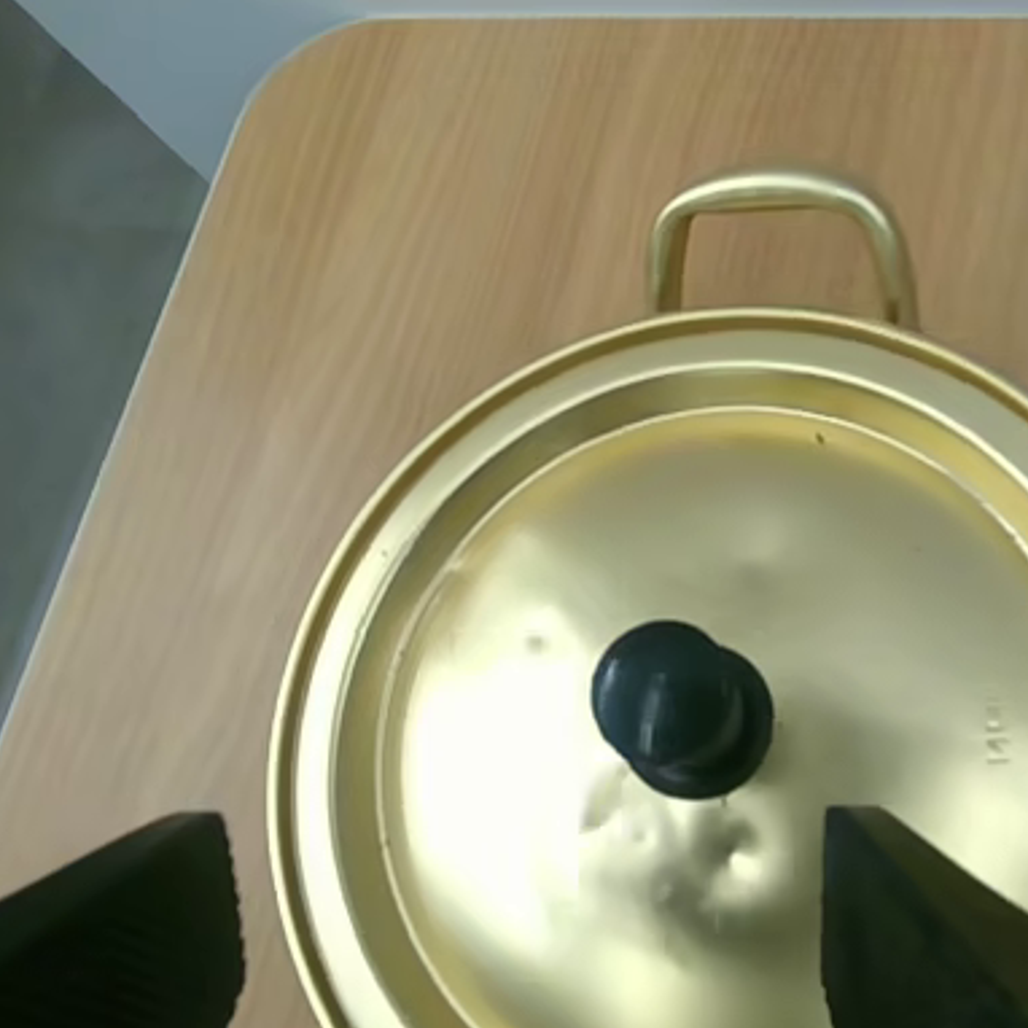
- To shift a digital zoom from framing the black knob to framing the lid, which horizontal direction must the view pan in the image, right or left?
- Right.
- Which way, right or left, should the view swing so the shot moves off the black knob and onto the lid?
- Right.
